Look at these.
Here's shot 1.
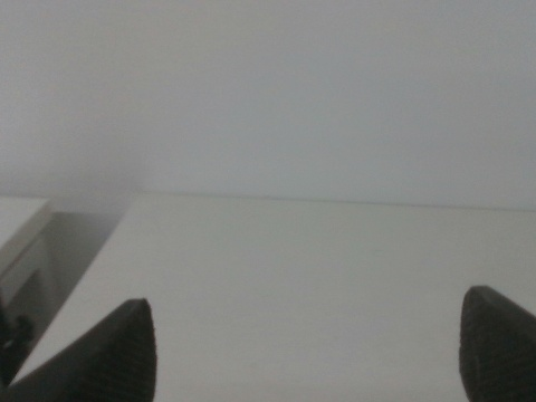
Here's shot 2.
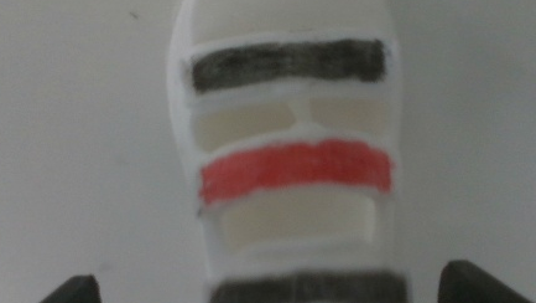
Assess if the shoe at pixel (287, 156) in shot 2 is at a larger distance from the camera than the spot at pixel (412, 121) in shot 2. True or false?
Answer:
false
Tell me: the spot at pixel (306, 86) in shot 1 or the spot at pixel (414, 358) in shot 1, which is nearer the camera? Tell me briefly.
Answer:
The spot at pixel (414, 358) in shot 1 is closest.
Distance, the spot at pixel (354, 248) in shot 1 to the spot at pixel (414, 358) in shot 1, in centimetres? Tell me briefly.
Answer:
The distance is about 17.6 centimeters.
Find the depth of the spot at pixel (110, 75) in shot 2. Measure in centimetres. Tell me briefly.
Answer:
Looks like 15.7 centimeters.
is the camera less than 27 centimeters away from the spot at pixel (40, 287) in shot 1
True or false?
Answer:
false
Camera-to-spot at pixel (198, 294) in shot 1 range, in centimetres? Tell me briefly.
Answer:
That's 48.4 centimeters.
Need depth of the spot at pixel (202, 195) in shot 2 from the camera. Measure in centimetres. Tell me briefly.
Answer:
About 13.7 centimeters.
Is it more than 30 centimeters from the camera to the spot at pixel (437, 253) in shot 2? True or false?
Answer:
false
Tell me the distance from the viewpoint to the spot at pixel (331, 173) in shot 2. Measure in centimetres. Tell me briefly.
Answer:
It's about 12.7 centimeters away.
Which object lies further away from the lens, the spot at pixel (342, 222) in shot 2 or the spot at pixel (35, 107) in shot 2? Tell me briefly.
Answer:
Farther: the spot at pixel (35, 107) in shot 2
